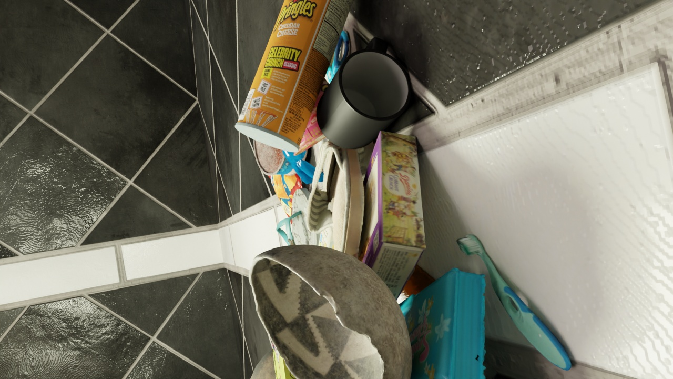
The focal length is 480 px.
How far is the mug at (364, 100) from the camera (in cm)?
52.5
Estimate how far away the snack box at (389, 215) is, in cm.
50.0
